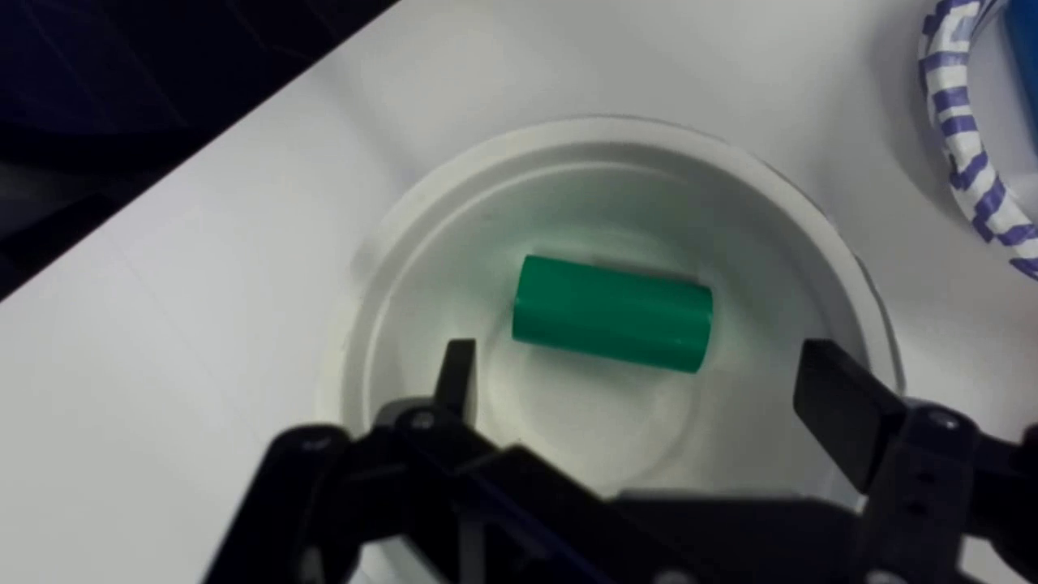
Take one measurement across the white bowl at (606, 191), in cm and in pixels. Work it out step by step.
Physical size: about 14.8 cm
Edge pixels: (366, 242), (897, 374)
Apparent size = sqrt((897 - 366)^2 + (374 - 242)^2) = 547 px
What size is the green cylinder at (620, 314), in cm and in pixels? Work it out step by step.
Physical size: about 6.3 cm
Edge pixels: (515, 296), (710, 330)
Apparent size = sqrt((710 - 515)^2 + (330 - 296)^2) = 198 px
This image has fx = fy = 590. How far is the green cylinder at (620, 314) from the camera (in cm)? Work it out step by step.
Depth = focal length * physical size / apparent size = 590 * 6.3 / 198 = 18.8 cm
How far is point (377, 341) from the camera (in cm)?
17.7
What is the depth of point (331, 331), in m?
0.169
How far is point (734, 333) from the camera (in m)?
0.204
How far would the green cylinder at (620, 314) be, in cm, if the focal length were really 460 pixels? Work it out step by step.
Depth = focal length * physical size / apparent size = 460 * 6.3 / 198 = 14.6 cm
